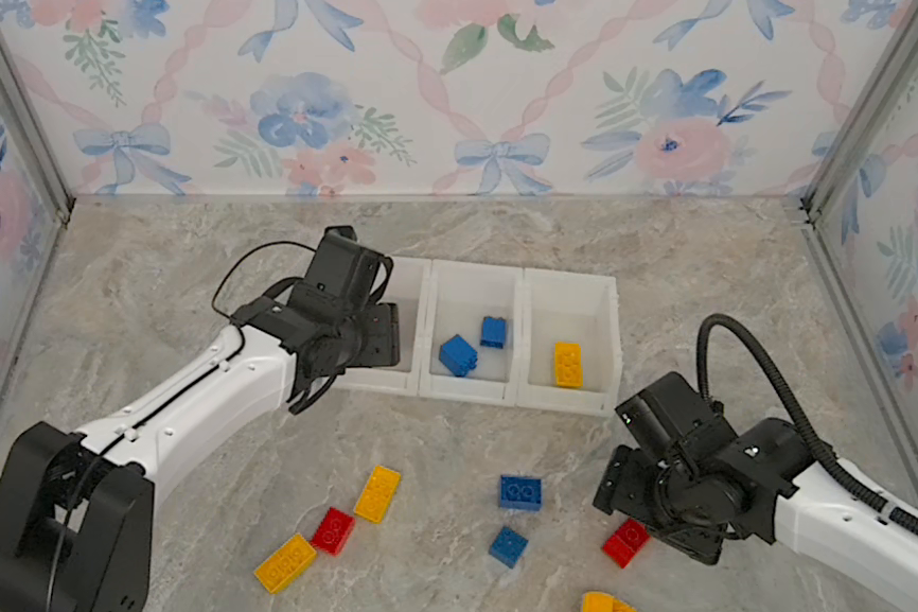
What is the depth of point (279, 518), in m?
0.91
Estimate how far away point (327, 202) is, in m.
1.25
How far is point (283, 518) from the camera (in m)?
0.91
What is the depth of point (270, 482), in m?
0.94
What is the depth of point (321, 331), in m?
0.65
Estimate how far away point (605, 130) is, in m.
1.18
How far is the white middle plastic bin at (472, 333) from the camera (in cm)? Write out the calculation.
Opposite edges: (466, 403), (477, 263)
True span ~ 18.7 cm
Span in pixels = sqrt((477 - 466)**2 + (403 - 263)**2) = 140 px
Focal length ~ 790 px
Depth = focal length * true span / span in pixels = 790 * 18.7 / 140 = 105.5 cm
